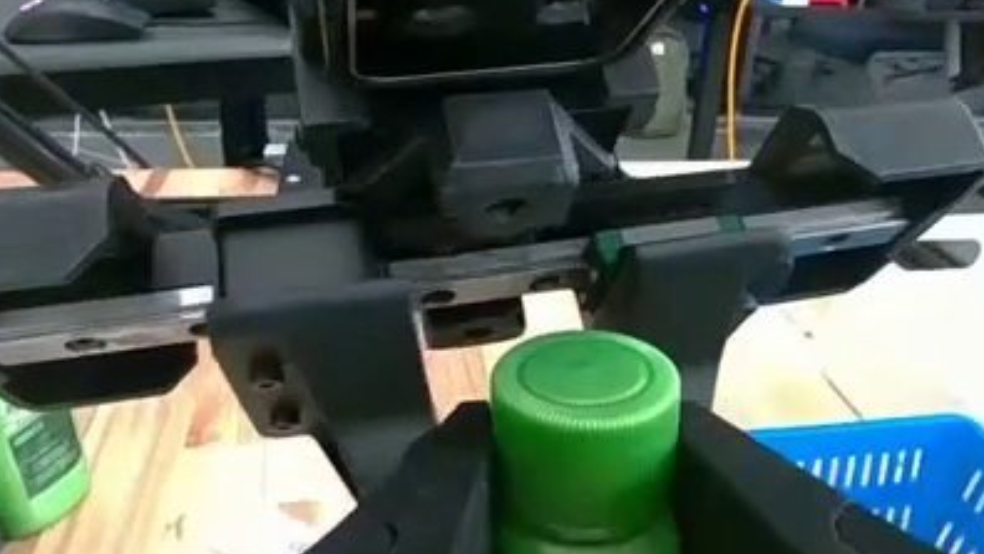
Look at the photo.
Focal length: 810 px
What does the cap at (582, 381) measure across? ~0.020 m.
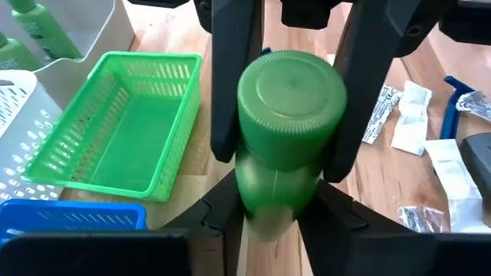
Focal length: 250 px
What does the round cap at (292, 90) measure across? ~0.021 m.
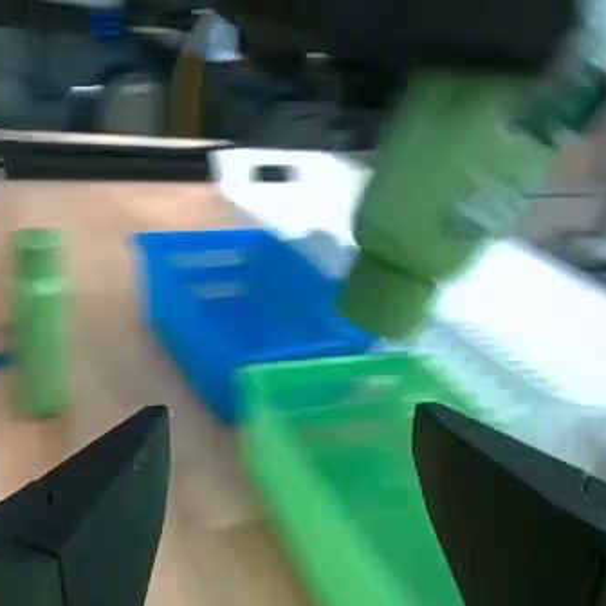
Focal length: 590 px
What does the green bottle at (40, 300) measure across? ~0.025 m.
